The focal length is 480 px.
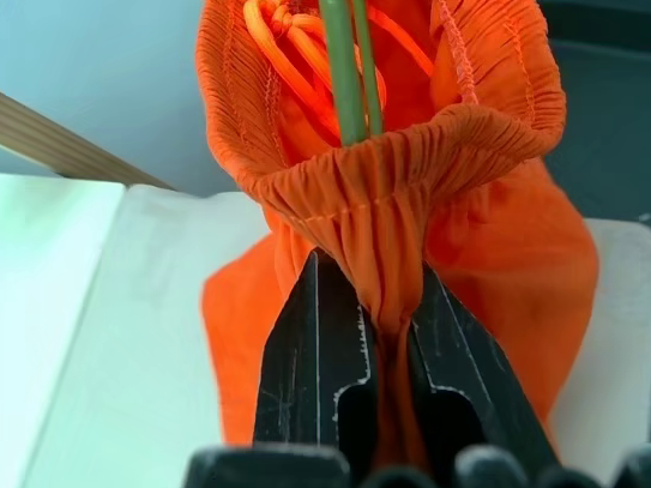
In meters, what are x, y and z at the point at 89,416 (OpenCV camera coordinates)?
(-0.196, 0.143, 0.393)

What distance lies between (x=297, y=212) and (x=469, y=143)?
0.028m

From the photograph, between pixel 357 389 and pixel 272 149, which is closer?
pixel 357 389

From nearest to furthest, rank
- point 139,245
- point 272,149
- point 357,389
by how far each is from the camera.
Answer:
point 357,389, point 272,149, point 139,245

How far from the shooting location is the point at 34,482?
392mm

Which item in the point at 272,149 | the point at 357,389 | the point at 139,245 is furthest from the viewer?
the point at 139,245

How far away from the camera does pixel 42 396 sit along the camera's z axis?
423mm

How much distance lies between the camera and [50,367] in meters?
0.431

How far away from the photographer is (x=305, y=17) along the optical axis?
11.5 centimetres

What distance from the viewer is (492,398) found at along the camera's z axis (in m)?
0.061

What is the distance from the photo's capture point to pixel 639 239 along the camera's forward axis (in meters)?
0.247

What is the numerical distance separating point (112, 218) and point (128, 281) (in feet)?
0.260

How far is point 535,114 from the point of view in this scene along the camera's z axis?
0.308 feet

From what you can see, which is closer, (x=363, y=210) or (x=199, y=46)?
(x=363, y=210)

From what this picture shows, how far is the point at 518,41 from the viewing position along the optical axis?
0.102 metres

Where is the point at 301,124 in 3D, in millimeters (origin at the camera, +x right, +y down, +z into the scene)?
(-6, -31, 119)

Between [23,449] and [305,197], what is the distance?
1.539 ft

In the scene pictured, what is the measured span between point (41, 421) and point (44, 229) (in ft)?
0.672

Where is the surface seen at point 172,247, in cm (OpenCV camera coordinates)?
(-13.7, 0.3, 42.2)

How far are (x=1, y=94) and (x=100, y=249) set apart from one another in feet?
0.539

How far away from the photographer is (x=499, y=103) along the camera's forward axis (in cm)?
10.1

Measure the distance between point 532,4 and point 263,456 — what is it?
10.5 cm

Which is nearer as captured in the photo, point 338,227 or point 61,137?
point 338,227
